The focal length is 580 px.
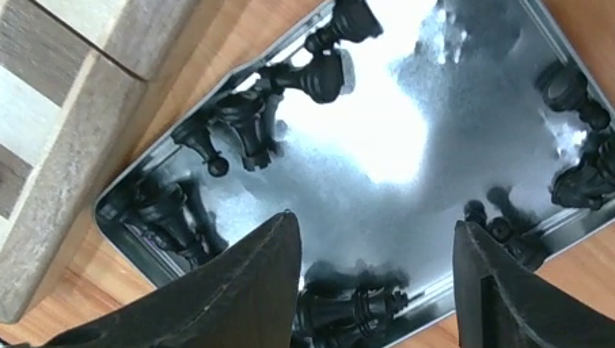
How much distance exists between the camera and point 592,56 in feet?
0.598

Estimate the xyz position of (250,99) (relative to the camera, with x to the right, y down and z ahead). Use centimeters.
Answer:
(-1.9, -2.6, 21.2)

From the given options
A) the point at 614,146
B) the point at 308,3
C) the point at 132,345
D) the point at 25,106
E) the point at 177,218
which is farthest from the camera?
the point at 177,218

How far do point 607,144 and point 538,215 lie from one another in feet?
0.129

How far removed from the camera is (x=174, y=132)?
8.79 inches

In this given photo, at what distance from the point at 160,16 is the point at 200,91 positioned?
0.042 meters

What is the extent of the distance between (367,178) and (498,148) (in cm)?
5.1

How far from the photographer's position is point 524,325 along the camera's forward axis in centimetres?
7.4

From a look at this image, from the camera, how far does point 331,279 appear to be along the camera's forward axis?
0.813 ft

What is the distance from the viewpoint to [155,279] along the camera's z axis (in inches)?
10.36

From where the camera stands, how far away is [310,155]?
0.742 ft

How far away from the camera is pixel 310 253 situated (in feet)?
0.806

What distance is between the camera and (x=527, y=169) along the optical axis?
20.5 centimetres

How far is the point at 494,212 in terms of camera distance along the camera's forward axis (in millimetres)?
215

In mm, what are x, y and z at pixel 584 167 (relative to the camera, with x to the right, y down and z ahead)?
(96, -2, 191)

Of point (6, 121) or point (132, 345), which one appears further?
point (6, 121)

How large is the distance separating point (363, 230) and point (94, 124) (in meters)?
0.106

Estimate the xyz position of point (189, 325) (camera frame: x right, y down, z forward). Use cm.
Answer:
(-1.6, 2.1, 8.5)

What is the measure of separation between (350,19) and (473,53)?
1.70 inches

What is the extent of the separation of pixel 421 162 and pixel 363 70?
0.134 ft

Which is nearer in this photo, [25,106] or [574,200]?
[574,200]

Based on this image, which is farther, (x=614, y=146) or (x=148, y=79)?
(x=148, y=79)

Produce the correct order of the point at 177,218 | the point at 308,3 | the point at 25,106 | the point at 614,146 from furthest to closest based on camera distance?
the point at 177,218, the point at 25,106, the point at 308,3, the point at 614,146
